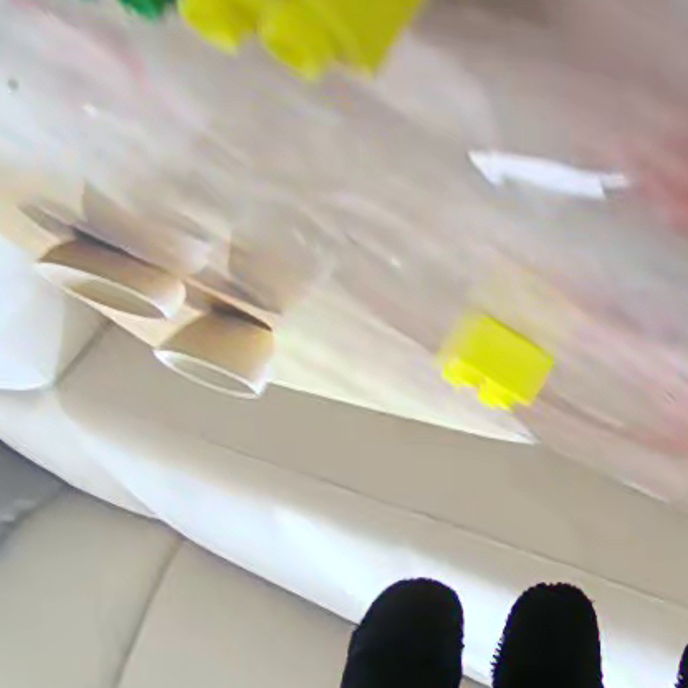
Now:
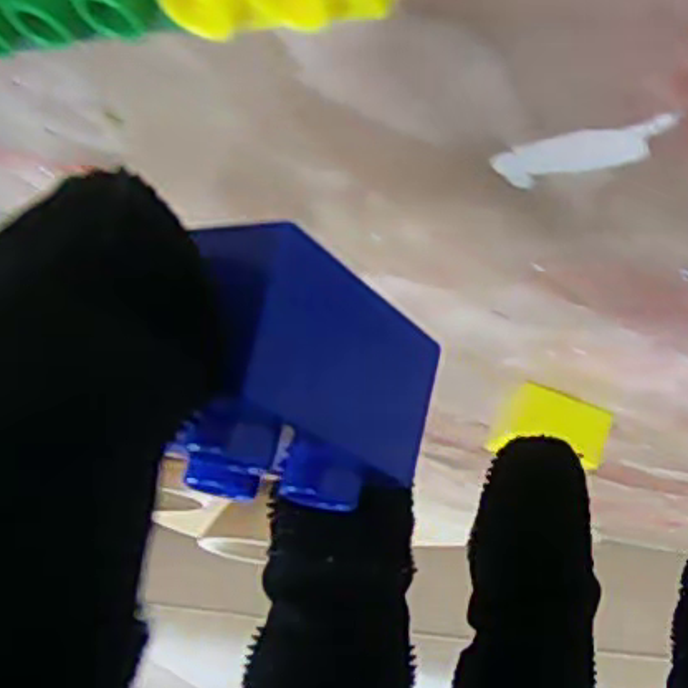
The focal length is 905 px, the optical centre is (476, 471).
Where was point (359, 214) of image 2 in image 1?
[347, 148]
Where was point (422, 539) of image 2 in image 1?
[372, 403]
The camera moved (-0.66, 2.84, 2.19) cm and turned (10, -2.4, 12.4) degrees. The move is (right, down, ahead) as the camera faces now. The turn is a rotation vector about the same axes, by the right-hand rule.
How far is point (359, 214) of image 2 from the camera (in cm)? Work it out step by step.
Same point in image 1: (347, 148)
Lens distortion: small
Corrected for the turn = (347, 148) rotated by (-10, 2.4, -12.4) degrees = (343, 346)
Parallax in y = 346 − 214 = 132 px
Pixels from centre = 346 − 471 = -125 px
Depth = (focal length × move down − pixels from centre × move ahead) ÷ parallax = (905 × 2.84 − (-125) × 2.19) ÷ 132 = (2570.2 − (-273.75)) ÷ 132 = 2843.95 ÷ 132 = 21.5 cm
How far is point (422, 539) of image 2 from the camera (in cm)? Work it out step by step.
Same point in image 1: (372, 403)
Lens distortion: small
Corrected for the turn = (372, 403) rotated by (-10, 2.4, -12.4) degrees = (415, 580)
Parallax in y = 580 − 539 = 41 px
Pixels from centre = 580 − 471 = 109 px
Depth = (focal length × move down − pixels from centre × move ahead) ÷ parallax = (905 × 2.84 − 109 × 2.19) ÷ 41 = (2570.2 − 238.71) ÷ 41 = 2331.49 ÷ 41 = 56.9 cm
